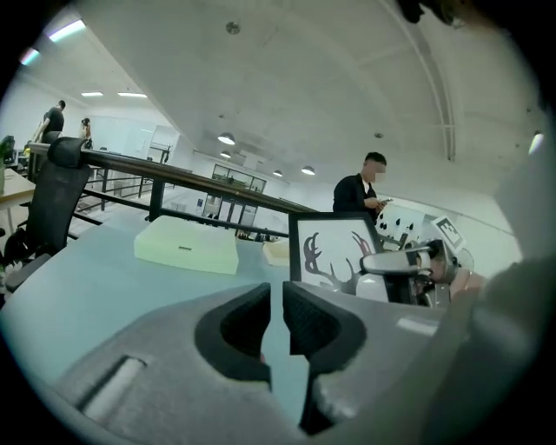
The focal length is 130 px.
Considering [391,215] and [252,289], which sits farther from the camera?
[391,215]

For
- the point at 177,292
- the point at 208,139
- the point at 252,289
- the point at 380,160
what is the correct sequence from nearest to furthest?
the point at 252,289 → the point at 177,292 → the point at 380,160 → the point at 208,139

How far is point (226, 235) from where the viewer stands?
514 millimetres

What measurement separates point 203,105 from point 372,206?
4.492 meters

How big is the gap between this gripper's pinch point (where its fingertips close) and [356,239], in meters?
0.144

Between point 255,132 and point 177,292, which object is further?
point 255,132

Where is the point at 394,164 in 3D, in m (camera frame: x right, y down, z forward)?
(3.473, -1.592, 2.939)

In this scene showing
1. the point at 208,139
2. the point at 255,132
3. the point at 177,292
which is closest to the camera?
the point at 177,292

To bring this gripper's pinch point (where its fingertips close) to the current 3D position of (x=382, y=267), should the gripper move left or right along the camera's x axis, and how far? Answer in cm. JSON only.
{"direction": "right", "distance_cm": 13.3}

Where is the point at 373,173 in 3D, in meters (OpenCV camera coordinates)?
(0.830, -0.388, 0.944)

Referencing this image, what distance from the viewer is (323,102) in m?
2.220

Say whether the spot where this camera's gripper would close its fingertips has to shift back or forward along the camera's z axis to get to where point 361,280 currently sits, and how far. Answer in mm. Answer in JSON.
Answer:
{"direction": "forward", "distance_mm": 40}

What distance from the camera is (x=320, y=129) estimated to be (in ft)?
10.395

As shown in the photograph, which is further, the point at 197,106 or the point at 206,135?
the point at 206,135

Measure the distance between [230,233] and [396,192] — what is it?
4284mm

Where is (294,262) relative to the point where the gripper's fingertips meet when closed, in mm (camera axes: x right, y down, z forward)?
(16, 6, 62)

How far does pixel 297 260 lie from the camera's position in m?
0.174

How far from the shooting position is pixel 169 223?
16.16 inches

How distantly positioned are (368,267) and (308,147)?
4841 mm

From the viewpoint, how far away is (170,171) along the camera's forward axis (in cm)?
53.8

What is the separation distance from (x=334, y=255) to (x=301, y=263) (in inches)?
1.99

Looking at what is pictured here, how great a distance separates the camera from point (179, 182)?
56.9 cm

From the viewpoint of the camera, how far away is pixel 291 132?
3.650 m

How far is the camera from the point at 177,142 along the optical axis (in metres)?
3.295

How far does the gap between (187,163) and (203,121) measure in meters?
1.820

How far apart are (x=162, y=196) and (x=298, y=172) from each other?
5.776 m

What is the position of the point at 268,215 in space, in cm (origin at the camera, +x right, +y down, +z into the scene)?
(-48.3, -12.7, 667.5)
